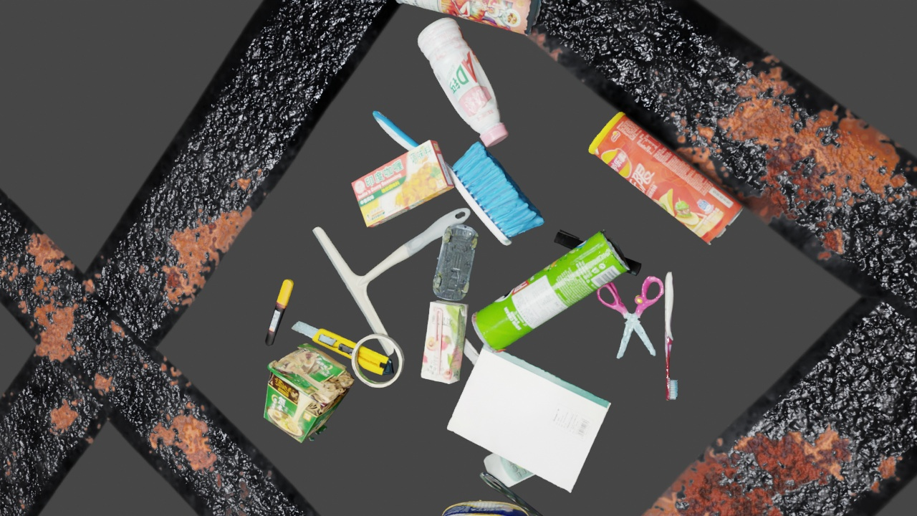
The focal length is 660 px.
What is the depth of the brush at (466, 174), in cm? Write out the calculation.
Edge pixels: (373, 111), (510, 241)
Physical size parallel to the image plane ≈ 29.1 cm
Size in pixels = √((510 − 373)² + (241 − 111)²) = 189 px
Distance from the camera = focal length × physical size ÷ size in pixels = 660 × 29.1 ÷ 189 = 101.6 cm
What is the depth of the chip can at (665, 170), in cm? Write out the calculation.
Edge pixels: (601, 129), (727, 226)
Physical size parallel to the image plane ≈ 22.2 cm
Size in pixels = √((727 − 601)² + (226 − 129)²) = 159 px
Distance from the camera = focal length × physical size ÷ size in pixels = 660 × 22.2 ÷ 159 = 92.2 cm
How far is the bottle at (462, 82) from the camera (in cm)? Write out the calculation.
Edge pixels: (430, 23), (498, 143)
Physical size parallel to the image plane ≈ 20.8 cm
Size in pixels = √((498 − 430)² + (143 − 23)²) = 138 px
Distance from the camera = focal length × physical size ÷ size in pixels = 660 × 20.8 ÷ 138 = 99.5 cm
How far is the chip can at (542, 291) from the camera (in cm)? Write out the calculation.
Edge pixels: (478, 336), (618, 248)
Physical size parallel to the image plane ≈ 24.1 cm
Size in pixels = √((618 − 478)² + (336 − 248)²) = 165 px
Distance from the camera = focal length × physical size ÷ size in pixels = 660 × 24.1 ÷ 165 = 96.4 cm
